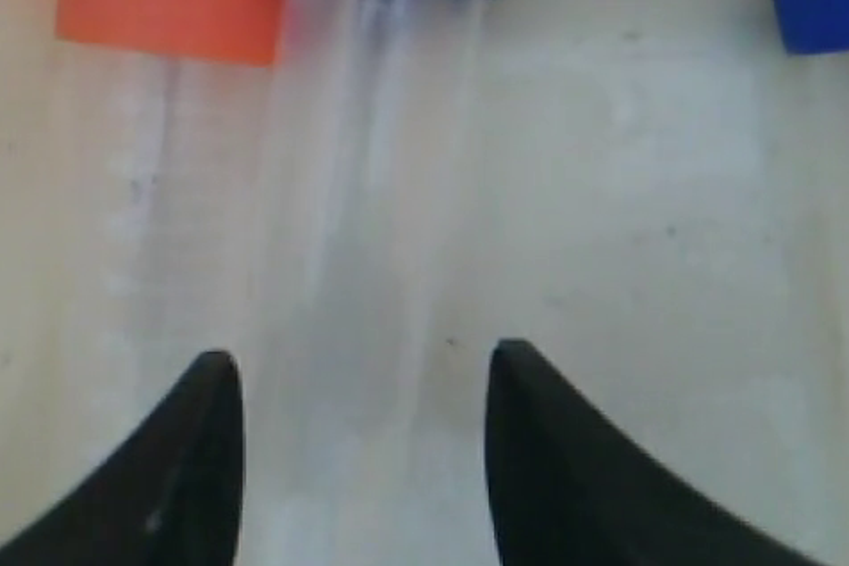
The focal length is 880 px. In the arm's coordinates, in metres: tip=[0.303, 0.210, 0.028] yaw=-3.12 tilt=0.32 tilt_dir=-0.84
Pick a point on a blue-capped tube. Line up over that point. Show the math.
Blue-capped tube: pixel (386, 143)
Going straight down, the gripper lands at: (384, 357)
Gap right in the image ≈ -0.001 m
Gap up in the image ≈ 0.034 m
Image right, in the arm's axes = (cos(yaw), sin(yaw)) = (cos(-3.12), sin(-3.12)) = (-1.000, -0.022)
Image up, in the arm's axes = (-sin(yaw), cos(yaw)) = (0.022, -1.000)
Move = gap right × image right + gap up × image up = -0.001 × (-1.000, -0.022) + 0.034 × (0.022, -1.000) = (0.002, -0.034) m
Target = tip + move = (0.303, 0.210) + (0.002, -0.034) = (0.305, 0.176) m
Length of the move = √(0.002² + (-0.034)²) = 0.034 m
Lined up before moving (within 0.02 m)? 0.034 ≥ 0.02, so no
